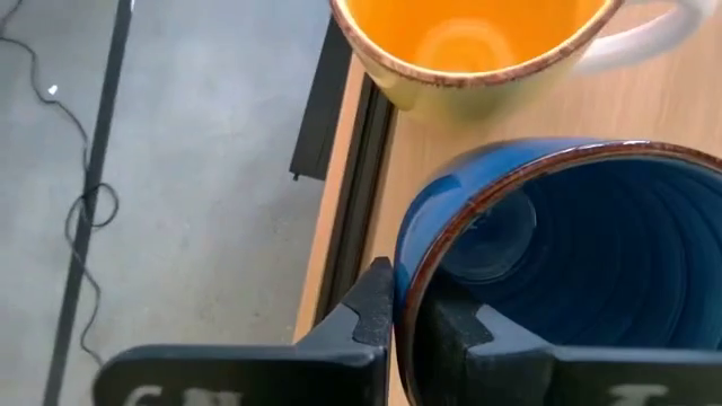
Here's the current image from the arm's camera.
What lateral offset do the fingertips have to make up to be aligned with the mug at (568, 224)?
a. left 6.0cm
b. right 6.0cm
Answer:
b
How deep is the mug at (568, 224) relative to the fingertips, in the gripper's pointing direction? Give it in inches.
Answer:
0.8in
